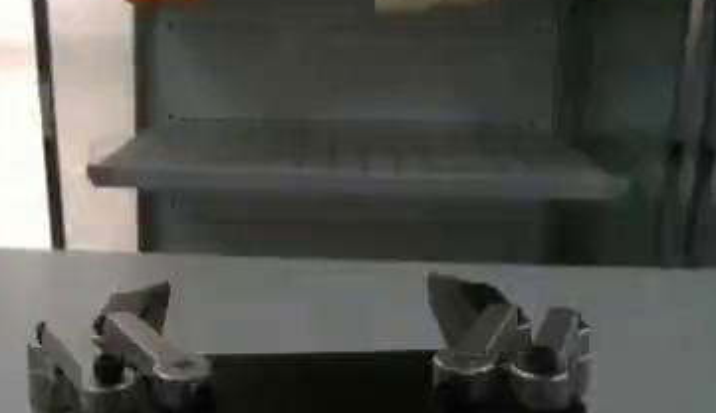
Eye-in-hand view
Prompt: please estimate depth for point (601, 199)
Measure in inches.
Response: 44.1 inches

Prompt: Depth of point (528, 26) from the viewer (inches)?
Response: 54.9 inches

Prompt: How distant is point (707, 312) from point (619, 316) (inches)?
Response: 2.6 inches

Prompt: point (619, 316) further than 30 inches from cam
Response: no

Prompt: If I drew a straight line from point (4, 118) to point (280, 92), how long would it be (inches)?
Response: 32.8 inches

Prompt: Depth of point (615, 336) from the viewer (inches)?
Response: 18.4 inches

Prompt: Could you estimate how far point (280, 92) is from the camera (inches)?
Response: 56.2 inches

